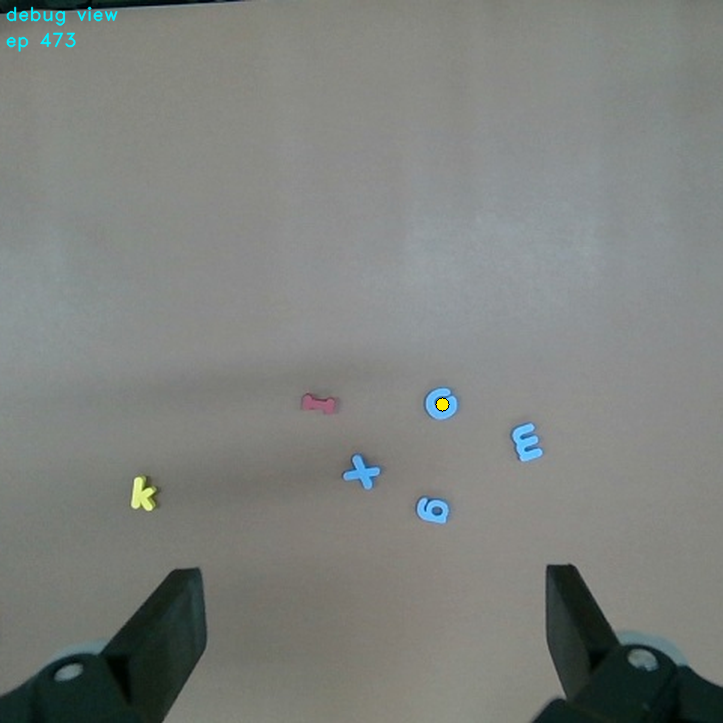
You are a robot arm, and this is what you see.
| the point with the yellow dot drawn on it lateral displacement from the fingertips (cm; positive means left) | -4.3 |
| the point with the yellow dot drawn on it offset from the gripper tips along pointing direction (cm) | 43.5 |
